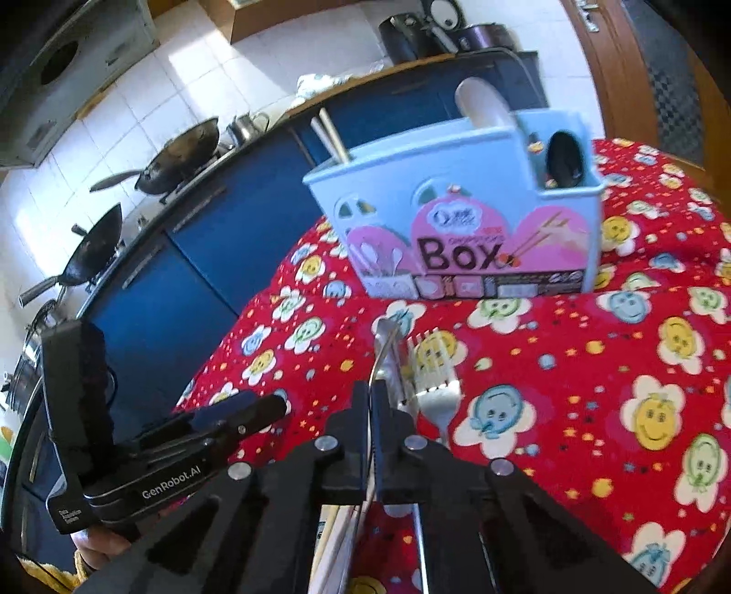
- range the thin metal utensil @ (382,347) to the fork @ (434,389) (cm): 5
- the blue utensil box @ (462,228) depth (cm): 15
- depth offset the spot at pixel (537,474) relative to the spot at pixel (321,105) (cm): -43
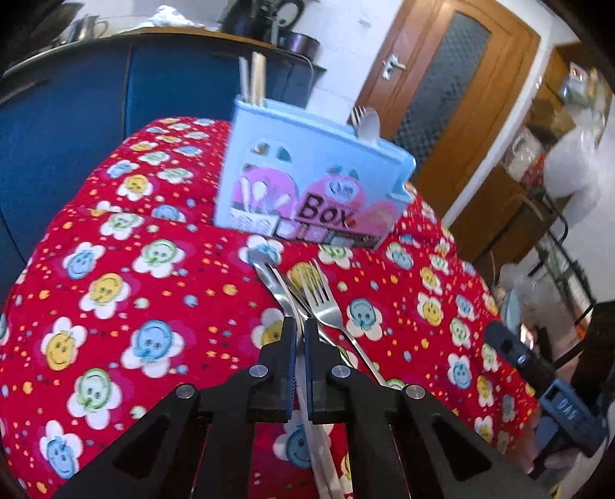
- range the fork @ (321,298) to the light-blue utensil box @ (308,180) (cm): 9
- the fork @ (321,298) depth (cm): 19
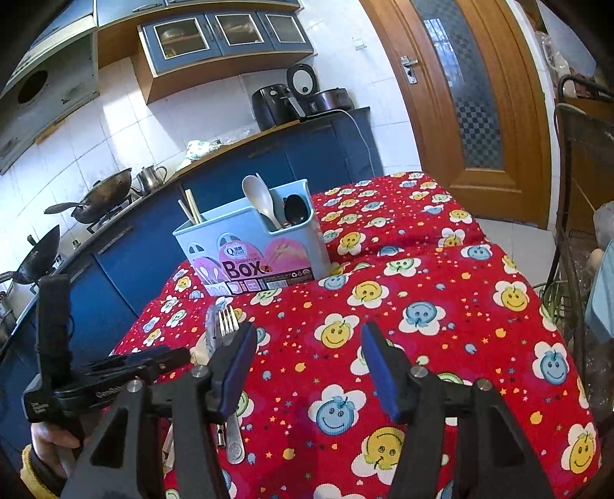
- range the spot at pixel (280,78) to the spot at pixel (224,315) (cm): 177
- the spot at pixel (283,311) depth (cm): 25
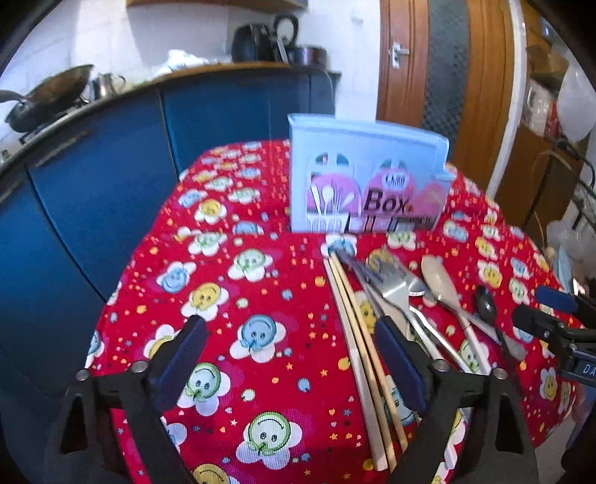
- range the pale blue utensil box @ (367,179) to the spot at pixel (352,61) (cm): 148
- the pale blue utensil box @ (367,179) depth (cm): 20
